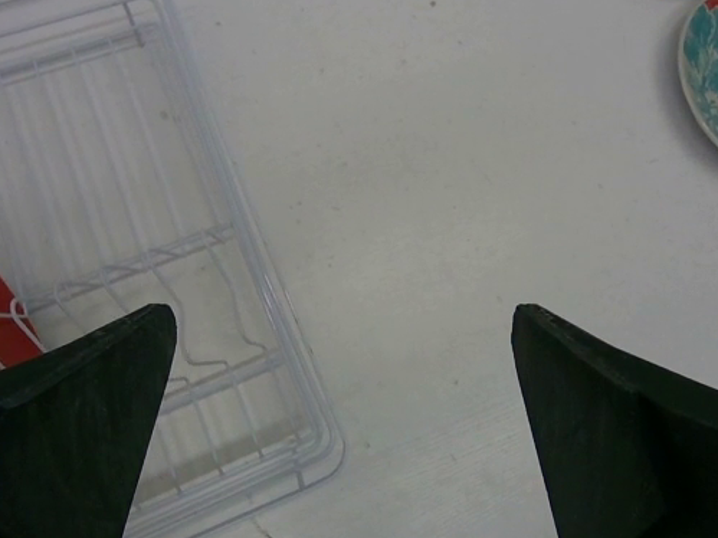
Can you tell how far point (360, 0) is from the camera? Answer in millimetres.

around 512 mm

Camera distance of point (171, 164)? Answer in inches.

around 18.2 in

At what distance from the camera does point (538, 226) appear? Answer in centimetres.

around 48.5 cm

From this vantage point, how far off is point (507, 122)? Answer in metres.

around 0.501 m

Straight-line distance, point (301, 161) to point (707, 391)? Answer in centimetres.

around 41.7 cm

